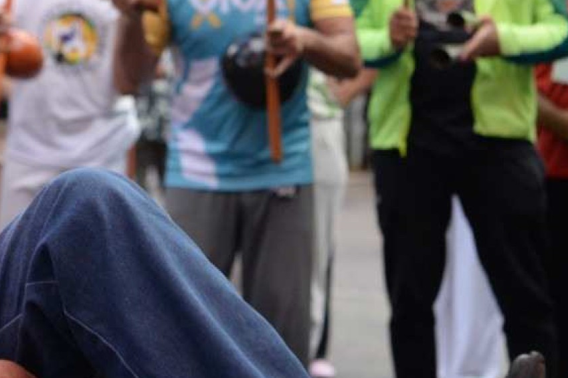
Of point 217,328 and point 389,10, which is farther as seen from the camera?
point 389,10

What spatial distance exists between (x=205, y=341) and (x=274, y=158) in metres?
2.95

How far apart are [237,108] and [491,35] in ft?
2.76

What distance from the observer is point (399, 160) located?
19.3 ft

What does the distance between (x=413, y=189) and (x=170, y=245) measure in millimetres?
3133

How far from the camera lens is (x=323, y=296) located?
7.76m

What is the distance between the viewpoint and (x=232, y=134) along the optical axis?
5644 millimetres

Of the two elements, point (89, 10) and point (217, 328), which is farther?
point (89, 10)

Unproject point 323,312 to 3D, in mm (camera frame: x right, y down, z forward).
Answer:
(173, 541, 7765)

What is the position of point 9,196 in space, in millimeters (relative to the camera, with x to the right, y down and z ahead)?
(-1032, 28, 6577)

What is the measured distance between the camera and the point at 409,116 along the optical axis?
19.2ft

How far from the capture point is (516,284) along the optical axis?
571 centimetres

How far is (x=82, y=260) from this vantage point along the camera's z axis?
2.73 meters

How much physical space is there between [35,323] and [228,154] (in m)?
2.85

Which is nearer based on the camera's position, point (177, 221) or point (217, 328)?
point (217, 328)

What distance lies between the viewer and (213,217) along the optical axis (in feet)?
18.5

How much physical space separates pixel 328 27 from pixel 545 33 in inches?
27.8

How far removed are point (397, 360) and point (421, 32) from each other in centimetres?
110

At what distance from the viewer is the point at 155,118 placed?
909 cm

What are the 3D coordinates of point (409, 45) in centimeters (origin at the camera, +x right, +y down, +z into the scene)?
(42, -48, 582)

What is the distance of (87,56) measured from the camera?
650 centimetres
